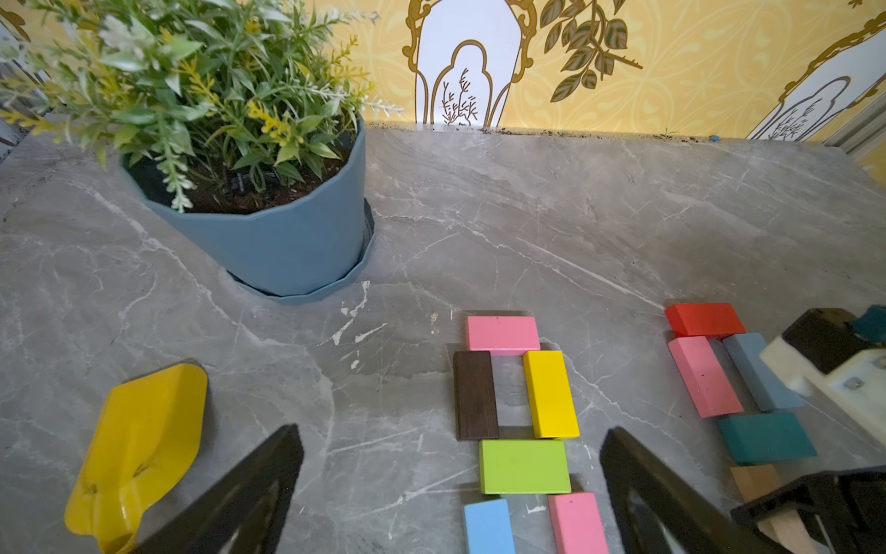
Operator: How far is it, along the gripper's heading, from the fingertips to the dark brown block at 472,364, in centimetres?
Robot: 12.4 centimetres
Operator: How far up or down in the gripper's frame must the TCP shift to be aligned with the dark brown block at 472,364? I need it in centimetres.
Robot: 8.7 centimetres down
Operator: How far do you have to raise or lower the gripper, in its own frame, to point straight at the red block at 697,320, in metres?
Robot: 0.082 metres down
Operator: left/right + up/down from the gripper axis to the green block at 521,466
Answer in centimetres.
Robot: 5.2 centimetres to the right; 12.2 centimetres down
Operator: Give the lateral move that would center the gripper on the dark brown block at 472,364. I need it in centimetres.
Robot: 2.1 centimetres to the right
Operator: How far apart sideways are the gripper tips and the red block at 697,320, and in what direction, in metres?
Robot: 0.233 metres to the right
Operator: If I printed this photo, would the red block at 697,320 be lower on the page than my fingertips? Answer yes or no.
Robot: no
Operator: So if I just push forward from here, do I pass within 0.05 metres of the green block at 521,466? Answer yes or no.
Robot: no
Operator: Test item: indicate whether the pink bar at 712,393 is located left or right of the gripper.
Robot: right
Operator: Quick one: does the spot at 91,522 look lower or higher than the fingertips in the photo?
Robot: lower
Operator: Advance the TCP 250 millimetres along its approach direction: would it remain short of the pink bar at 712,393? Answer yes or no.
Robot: no
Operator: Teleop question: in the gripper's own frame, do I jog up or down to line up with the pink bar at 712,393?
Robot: down
